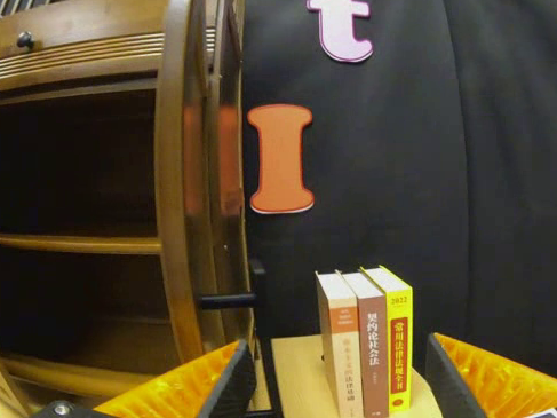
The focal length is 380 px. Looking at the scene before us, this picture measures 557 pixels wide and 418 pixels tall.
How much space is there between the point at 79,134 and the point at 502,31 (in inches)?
45.04

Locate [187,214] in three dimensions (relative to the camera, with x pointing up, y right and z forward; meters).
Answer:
(-0.003, -0.037, 0.146)

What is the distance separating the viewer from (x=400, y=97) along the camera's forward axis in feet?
3.06

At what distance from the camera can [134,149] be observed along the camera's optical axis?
74.4 centimetres

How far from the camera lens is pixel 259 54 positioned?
0.91m

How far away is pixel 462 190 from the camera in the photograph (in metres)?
0.95

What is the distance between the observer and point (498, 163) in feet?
2.80

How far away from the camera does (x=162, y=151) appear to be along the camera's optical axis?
0.450ft

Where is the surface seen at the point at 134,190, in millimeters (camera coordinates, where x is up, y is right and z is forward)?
(38, -315, 752)

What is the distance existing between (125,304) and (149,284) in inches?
3.79

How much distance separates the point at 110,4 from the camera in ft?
1.24

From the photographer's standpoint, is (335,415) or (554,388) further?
(335,415)

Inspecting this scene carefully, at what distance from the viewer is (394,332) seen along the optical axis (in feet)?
1.58

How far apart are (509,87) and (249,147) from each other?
725mm

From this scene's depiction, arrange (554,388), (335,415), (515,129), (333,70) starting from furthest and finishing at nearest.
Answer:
(333,70), (515,129), (335,415), (554,388)

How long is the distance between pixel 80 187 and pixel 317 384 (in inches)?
27.41

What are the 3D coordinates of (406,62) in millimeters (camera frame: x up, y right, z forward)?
(477, 362, 925)

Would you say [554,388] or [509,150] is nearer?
[554,388]

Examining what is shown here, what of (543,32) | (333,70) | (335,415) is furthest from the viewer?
(333,70)

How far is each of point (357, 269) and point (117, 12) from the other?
867 millimetres

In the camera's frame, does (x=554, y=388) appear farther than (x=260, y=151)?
No

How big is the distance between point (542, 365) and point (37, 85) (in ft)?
3.93

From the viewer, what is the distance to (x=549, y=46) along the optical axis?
0.61 m
